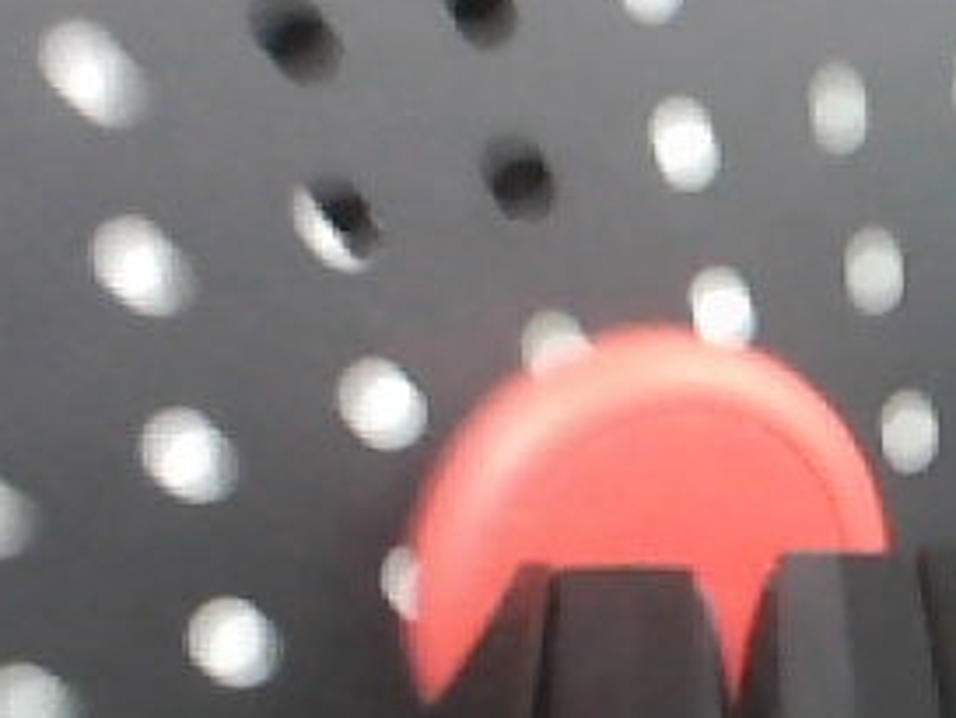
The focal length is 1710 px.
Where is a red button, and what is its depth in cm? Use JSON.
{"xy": [674, 450], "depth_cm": 14.2}
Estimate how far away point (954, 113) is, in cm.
16.6
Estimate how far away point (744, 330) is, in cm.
16.0
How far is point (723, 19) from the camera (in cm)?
15.7
